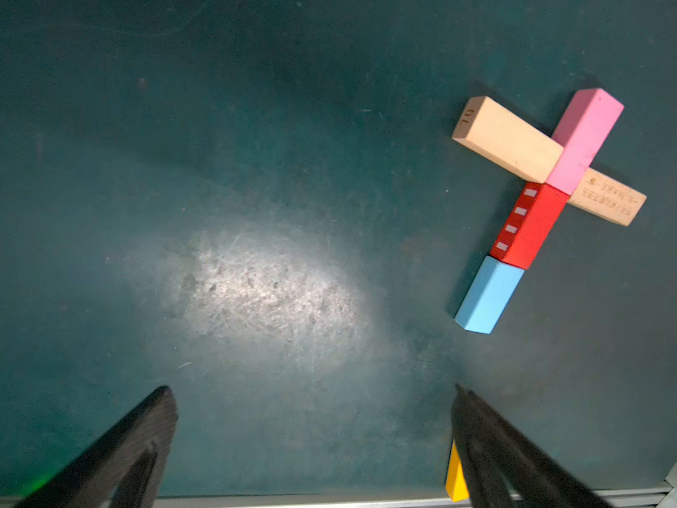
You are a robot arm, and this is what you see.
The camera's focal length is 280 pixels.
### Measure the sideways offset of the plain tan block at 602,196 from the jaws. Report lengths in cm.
Right by 21.0 centimeters.

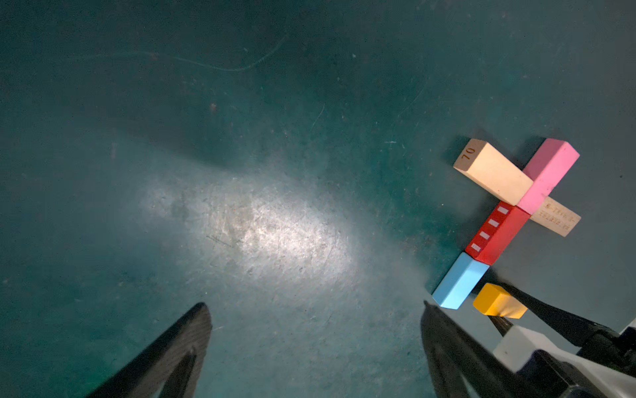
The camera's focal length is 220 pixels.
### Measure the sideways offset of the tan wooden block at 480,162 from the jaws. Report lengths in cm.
Right by 12.3 centimeters.

